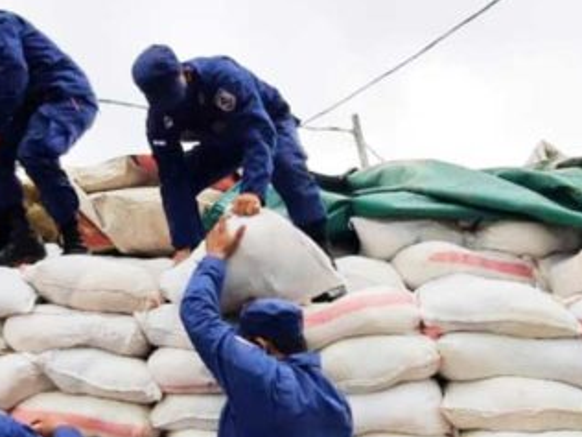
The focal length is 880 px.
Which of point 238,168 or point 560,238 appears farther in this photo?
point 238,168

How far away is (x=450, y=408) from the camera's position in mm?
2624

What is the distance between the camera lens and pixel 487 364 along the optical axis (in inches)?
105

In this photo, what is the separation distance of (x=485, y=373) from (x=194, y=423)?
0.87 metres

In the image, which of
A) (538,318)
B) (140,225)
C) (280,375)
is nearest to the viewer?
(280,375)

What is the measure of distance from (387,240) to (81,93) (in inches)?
61.9

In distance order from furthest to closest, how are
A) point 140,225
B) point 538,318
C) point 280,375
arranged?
point 140,225
point 538,318
point 280,375

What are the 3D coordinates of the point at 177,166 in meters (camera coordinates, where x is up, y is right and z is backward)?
(0.20, -0.43, -3.32)

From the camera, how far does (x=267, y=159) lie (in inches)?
123

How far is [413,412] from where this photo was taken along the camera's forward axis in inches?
102

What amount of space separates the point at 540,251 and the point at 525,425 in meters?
0.61

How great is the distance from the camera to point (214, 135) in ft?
11.4

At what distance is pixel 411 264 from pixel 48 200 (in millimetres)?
1428

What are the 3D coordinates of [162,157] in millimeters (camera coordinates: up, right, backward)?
(233, -491, -3322)

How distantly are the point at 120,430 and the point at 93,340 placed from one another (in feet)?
1.00

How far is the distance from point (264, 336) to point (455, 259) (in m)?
0.73

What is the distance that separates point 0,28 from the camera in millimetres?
3483

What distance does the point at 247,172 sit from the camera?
3.09 m

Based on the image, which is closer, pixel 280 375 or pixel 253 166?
pixel 280 375

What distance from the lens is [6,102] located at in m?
3.46

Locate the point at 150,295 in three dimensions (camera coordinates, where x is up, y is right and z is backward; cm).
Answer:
(-25, -46, -282)

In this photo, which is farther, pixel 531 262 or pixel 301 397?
pixel 531 262

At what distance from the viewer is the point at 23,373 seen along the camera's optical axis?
106 inches
